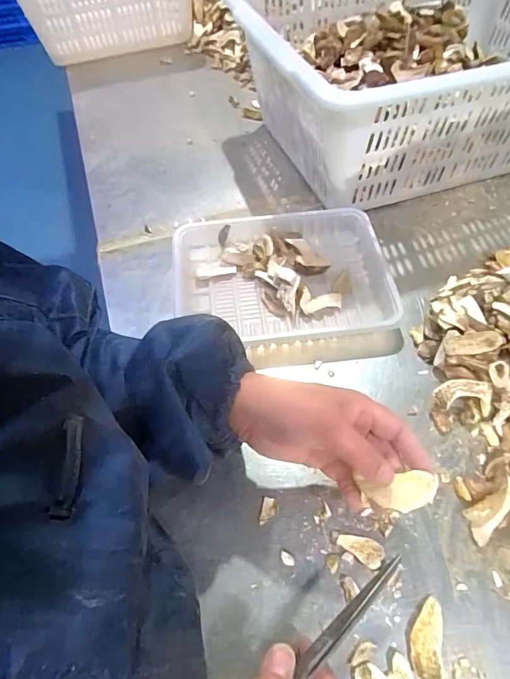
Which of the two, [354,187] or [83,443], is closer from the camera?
[83,443]

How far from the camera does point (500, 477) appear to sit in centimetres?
38.3

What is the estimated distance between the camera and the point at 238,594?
350mm

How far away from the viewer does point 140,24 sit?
913 millimetres

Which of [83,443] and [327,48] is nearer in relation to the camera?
[83,443]

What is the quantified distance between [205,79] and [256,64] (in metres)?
0.271

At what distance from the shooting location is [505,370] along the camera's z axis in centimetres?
41.9

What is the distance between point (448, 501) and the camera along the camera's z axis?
0.385m

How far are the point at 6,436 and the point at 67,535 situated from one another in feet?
0.179

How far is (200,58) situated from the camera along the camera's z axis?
0.946 m

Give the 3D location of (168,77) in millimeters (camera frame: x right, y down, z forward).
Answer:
(-170, -533, 899)

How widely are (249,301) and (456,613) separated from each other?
1.223 feet

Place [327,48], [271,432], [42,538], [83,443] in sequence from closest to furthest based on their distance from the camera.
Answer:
1. [42,538]
2. [83,443]
3. [271,432]
4. [327,48]

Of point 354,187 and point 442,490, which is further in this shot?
point 354,187

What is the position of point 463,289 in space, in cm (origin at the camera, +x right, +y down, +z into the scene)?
(25.2, -6.0, 50.2)

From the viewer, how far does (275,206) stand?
2.126 ft

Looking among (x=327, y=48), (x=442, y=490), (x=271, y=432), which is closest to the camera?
(x=271, y=432)

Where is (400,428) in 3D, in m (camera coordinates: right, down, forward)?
(0.118, 0.071, 0.333)

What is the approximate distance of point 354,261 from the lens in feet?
1.859

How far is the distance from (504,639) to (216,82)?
0.977 metres

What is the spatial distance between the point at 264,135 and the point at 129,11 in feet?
1.394

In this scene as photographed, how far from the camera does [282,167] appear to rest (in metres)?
0.698

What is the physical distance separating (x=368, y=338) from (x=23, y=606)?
410 millimetres
